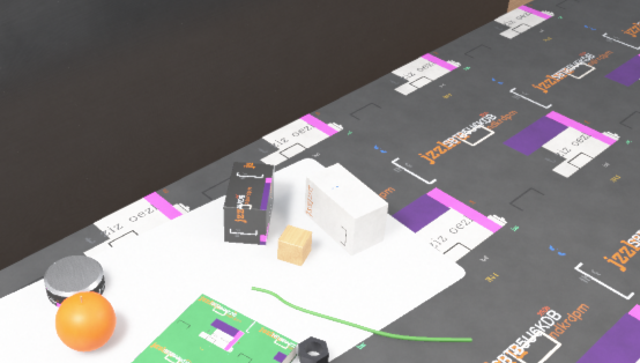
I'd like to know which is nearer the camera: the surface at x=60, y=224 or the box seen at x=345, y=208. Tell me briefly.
Looks like the box seen at x=345, y=208.
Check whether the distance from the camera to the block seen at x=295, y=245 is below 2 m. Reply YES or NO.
YES
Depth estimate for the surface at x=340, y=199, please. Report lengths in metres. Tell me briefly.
Somewhere near 1.25 m.
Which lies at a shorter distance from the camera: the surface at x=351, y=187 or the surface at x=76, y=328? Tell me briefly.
I'd say the surface at x=76, y=328.
